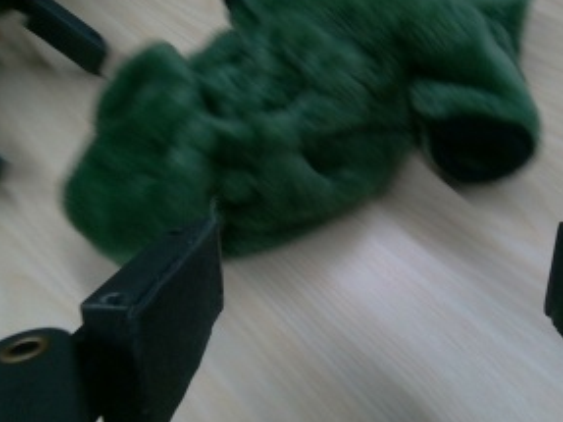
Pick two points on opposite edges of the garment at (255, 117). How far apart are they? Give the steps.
Physical span ≈ 17.5 cm
Edge pixels: (97, 117), (536, 117)
Apparent span = 536 − 97 = 439 px
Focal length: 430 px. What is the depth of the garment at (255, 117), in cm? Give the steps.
Distance from the camera = focal length × physical span ÷ apparent span = 430 × 17.5 ÷ 439 = 17.1 cm
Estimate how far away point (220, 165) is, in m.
0.15
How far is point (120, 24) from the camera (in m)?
0.27
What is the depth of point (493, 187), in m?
0.20
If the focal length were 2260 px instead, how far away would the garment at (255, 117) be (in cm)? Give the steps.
Distance from the camera = focal length × physical span ÷ apparent span = 2260 × 17.5 ÷ 439 = 90.1 cm
